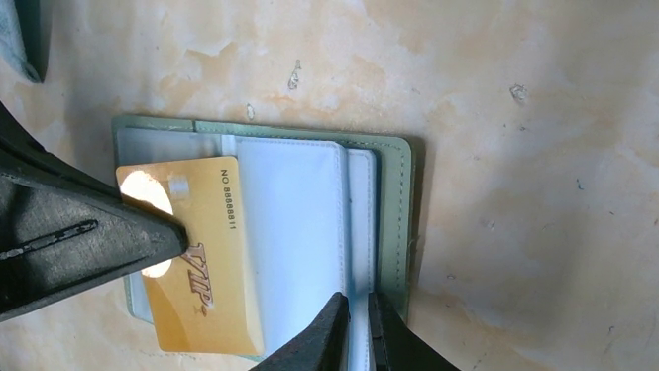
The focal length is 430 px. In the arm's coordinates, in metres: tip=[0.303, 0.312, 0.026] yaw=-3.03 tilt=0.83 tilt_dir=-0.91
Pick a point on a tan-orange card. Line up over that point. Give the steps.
Tan-orange card: pixel (199, 285)
Where the gripper would land: (365, 296)
Error right in the image ≈ -0.080 m
Error up in the image ≈ -0.007 m, ignoring height (the point only appears above the landing spot because of the viewpoint)
Image right, in the arm's axes = (cos(yaw), sin(yaw)) = (cos(-3.03), sin(-3.03)) = (-0.994, -0.111)
Image up, in the arm's axes = (-sin(yaw), cos(yaw)) = (0.111, -0.994)
Move = error right × image right + error up × image up = -0.080 × (-0.994, -0.111) + (-0.007) × (0.111, -0.994) = (0.079, 0.016) m
New position = tip + move = (0.303, 0.312) + (0.079, 0.016) = (0.382, 0.328) m
Distance to move = √(0.079² + 0.016²) = 0.081 m
Lined up before the move (within 0.02 m)? 0.081 ≥ 0.02, so no
